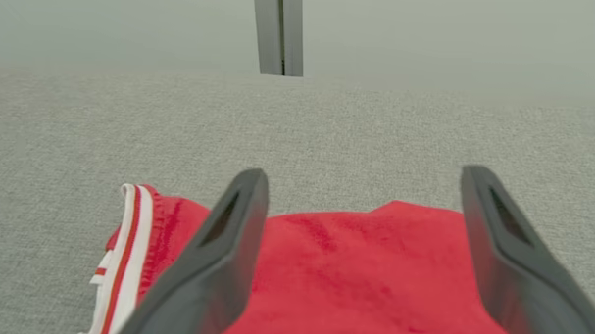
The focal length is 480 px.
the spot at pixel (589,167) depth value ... 35 centimeters
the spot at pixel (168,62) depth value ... 86 centimeters
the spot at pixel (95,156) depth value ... 36 centimeters
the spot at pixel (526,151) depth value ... 37 centimeters
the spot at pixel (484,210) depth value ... 9 centimeters
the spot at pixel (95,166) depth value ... 35 centimeters
